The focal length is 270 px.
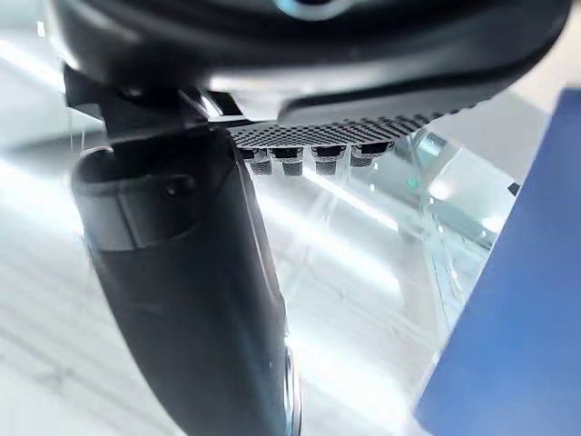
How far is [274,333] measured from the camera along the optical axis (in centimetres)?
7.2

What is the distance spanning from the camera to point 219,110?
6.3 centimetres

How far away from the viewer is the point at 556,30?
41 millimetres

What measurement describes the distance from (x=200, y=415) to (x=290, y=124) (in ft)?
0.237

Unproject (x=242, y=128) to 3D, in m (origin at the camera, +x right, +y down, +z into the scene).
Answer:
(-0.014, -0.025, 0.074)

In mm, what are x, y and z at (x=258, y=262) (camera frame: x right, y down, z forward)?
(-9, 10, 66)

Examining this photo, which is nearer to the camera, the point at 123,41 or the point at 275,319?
the point at 123,41

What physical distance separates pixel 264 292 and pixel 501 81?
0.065m

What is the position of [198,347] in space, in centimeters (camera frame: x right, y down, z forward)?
(-2.0, 2.5, 5.5)

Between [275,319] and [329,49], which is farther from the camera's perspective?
[275,319]

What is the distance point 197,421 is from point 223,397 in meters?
0.010

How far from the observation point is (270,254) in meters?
0.084

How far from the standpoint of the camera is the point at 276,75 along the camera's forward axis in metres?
0.046

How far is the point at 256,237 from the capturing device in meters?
0.066

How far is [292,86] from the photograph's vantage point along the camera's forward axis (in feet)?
0.160

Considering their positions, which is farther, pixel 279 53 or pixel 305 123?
pixel 305 123

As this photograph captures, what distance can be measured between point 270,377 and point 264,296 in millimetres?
21

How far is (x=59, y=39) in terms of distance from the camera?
0.137ft

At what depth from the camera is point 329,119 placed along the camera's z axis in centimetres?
6.4

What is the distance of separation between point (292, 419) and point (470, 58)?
10.6 cm
